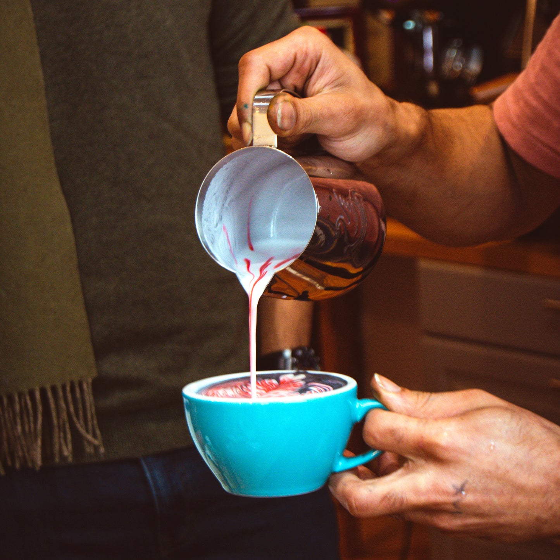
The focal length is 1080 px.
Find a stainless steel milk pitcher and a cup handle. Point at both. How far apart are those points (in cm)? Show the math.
Stainless steel milk pitcher: pixel (291, 214), depth ≈ 61.3 cm
Cup handle: pixel (368, 455), depth ≈ 62.7 cm
Gap in the image plane ≈ 14.6 cm
Depth gap = 62.7 - 61.3 = 1.4 cm
Distance = √(gap in the image plane² + depth gap²) = √(14.6² + 1.4²) = 14.7 cm
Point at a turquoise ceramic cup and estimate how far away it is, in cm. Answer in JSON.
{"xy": [275, 436], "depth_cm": 59.5}
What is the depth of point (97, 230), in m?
0.775
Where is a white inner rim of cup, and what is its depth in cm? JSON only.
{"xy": [293, 398], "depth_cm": 59.2}
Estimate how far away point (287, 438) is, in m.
0.597
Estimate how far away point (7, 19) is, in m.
0.749
